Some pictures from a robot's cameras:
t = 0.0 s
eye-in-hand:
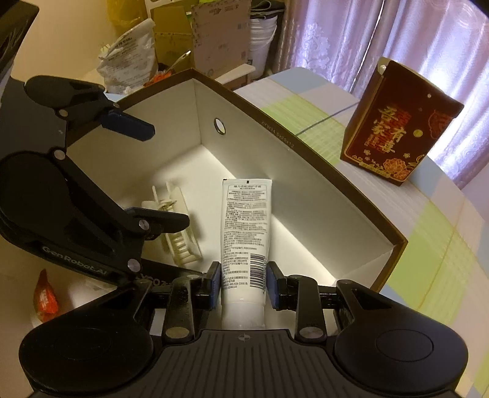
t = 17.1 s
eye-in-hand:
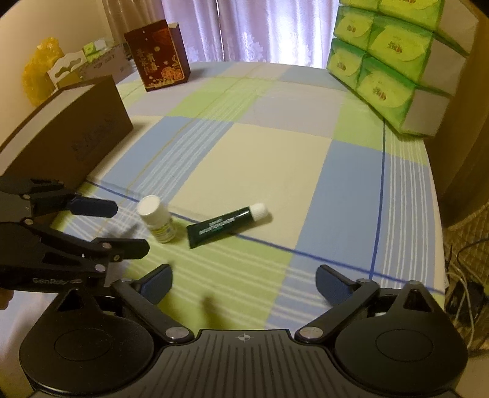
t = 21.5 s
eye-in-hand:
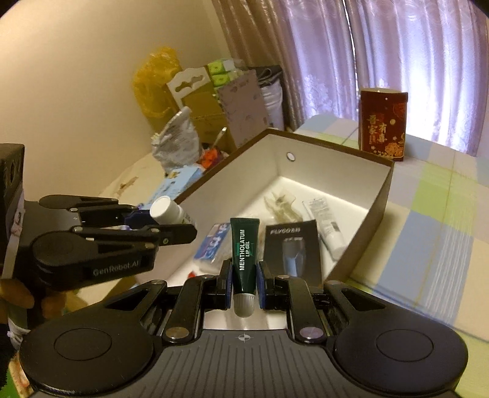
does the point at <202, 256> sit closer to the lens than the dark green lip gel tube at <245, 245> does No
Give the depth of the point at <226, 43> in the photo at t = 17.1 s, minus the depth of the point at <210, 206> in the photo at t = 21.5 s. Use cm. 78.7 cm
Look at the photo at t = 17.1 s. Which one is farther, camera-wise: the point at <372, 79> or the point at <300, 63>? The point at <300, 63>
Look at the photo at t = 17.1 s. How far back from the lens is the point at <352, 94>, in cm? Around 35.2 cm
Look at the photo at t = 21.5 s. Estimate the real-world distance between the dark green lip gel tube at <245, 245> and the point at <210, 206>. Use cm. Around 26.8 cm
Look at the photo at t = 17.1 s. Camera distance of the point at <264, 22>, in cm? Around 100.6 cm
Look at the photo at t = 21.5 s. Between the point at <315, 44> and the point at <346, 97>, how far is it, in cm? Around 40.5 cm
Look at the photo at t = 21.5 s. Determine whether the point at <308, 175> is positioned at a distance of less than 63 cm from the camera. Yes
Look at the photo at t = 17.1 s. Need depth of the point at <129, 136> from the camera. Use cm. Around 35.7 cm
